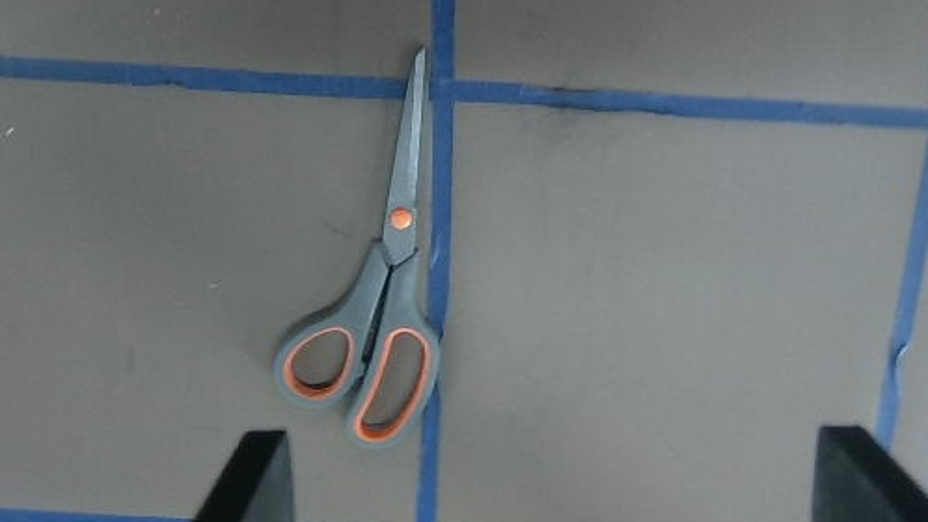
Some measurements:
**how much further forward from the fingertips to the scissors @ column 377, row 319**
Approximately 11.0 inches.

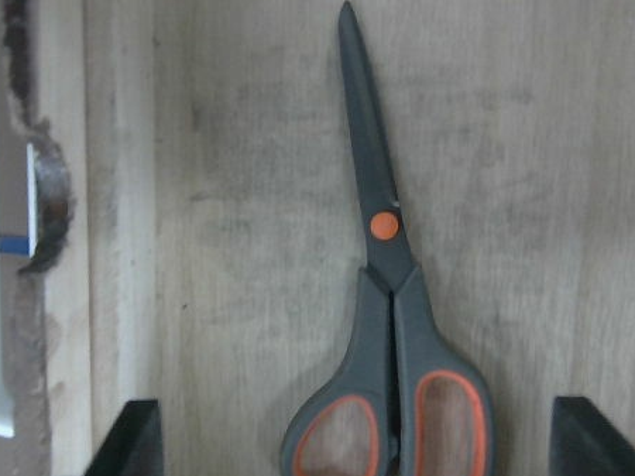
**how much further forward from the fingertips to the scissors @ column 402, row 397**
Approximately 2.8 inches.

